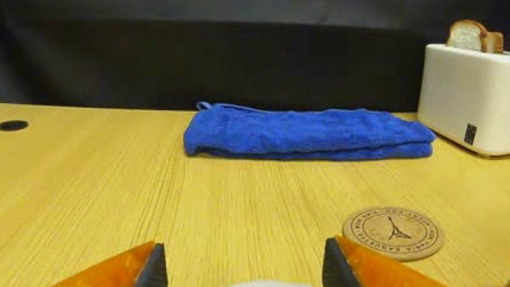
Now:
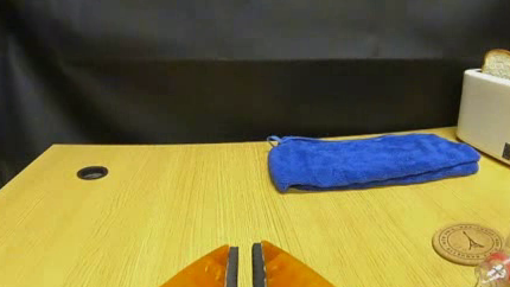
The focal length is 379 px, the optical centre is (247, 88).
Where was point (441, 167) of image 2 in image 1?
[383, 144]
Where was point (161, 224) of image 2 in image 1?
[46, 173]
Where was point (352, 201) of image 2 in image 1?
[265, 170]
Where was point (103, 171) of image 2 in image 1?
[23, 125]
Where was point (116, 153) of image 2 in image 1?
[46, 112]
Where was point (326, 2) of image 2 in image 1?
out of view
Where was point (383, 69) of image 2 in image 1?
[332, 38]
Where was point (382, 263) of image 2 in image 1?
[266, 239]
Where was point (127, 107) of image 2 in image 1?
[65, 69]
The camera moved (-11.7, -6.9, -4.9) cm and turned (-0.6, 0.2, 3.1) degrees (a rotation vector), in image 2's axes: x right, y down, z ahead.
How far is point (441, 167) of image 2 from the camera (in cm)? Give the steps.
In image 1: (383, 144)
Lens distortion: too large to triangulate
Estimated depth ≈ 50.6 cm
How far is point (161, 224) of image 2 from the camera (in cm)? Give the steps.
In image 1: (46, 173)
Lens distortion: too large to triangulate
Estimated depth ≈ 42.1 cm
